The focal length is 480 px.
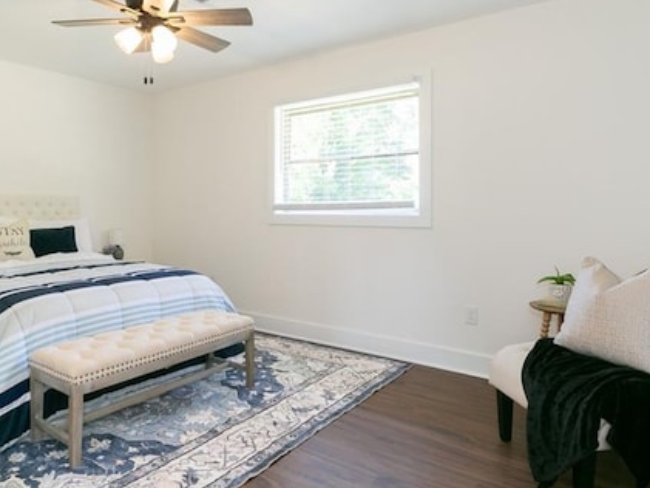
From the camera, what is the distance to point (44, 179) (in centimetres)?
436

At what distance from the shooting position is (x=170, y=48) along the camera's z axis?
106 inches

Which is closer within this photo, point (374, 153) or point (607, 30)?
point (607, 30)

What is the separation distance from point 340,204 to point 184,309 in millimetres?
1696

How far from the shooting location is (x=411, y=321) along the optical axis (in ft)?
12.5

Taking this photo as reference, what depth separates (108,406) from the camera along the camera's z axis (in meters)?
2.19

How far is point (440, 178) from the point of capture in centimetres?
365

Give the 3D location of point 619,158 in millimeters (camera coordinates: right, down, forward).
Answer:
(1742, -508, 3093)

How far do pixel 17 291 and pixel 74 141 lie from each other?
2.66 metres

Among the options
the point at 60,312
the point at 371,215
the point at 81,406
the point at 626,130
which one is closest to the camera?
the point at 81,406

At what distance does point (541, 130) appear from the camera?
130 inches

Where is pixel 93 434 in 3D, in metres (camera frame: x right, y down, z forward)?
(-1.18, 0.98, 2.29)

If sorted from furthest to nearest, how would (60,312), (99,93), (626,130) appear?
(99,93), (626,130), (60,312)

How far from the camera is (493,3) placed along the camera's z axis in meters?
3.26

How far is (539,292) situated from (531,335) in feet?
0.99

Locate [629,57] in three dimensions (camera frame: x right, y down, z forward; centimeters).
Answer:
(176, -109, 306)

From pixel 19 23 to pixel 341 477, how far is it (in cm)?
364

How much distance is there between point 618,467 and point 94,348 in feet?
8.26

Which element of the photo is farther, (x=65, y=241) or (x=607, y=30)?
(x=65, y=241)

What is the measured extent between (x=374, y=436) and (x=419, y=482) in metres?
0.44

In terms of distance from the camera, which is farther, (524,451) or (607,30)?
(607,30)

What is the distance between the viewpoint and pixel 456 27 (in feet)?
11.7

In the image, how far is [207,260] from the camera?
495cm
